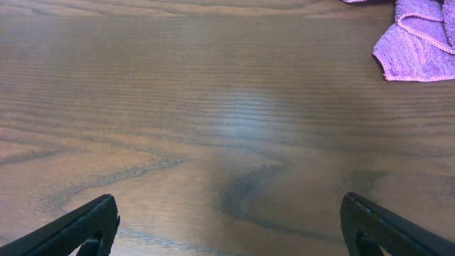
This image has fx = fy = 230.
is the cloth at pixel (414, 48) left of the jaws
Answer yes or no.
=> no
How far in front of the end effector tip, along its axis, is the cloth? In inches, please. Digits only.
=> 6.4
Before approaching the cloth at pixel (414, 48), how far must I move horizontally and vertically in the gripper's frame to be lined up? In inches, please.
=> 7.2 right / 1.9 up
